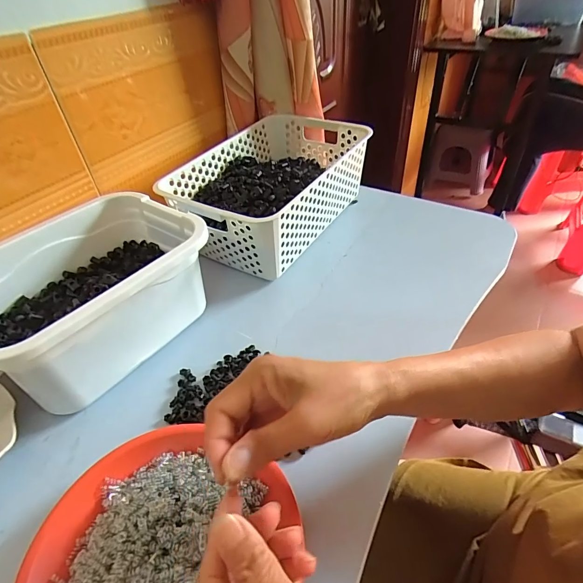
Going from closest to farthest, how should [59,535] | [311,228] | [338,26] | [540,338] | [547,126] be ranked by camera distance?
[59,535], [540,338], [311,228], [338,26], [547,126]

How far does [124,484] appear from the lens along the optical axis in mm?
311

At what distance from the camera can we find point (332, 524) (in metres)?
0.307

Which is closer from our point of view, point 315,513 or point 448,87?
point 315,513

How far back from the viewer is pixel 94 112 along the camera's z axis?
45.6cm

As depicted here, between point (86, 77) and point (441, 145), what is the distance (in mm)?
1629

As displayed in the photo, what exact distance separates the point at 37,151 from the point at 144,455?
0.353 metres

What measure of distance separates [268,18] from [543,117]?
1045 mm

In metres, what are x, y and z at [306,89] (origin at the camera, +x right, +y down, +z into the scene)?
(0.025, -0.329, 0.609)

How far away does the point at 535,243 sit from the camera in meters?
1.553

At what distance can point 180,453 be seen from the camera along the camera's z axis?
0.329 m

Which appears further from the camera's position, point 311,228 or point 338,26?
point 338,26

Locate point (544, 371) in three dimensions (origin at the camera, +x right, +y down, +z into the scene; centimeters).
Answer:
(20.5, 6.5, 30.3)

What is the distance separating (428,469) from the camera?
45.5 centimetres

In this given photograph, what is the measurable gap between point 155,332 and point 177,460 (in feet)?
0.479

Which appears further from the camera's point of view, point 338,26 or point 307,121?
point 338,26

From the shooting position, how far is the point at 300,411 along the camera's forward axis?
9.12 inches

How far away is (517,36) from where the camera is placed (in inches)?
46.88

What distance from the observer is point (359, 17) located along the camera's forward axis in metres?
1.146

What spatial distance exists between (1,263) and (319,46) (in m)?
0.994

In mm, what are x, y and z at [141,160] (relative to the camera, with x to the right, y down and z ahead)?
(-215, -187, 536)

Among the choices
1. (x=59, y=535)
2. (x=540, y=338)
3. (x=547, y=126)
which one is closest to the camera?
(x=59, y=535)

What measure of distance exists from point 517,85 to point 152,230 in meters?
1.389
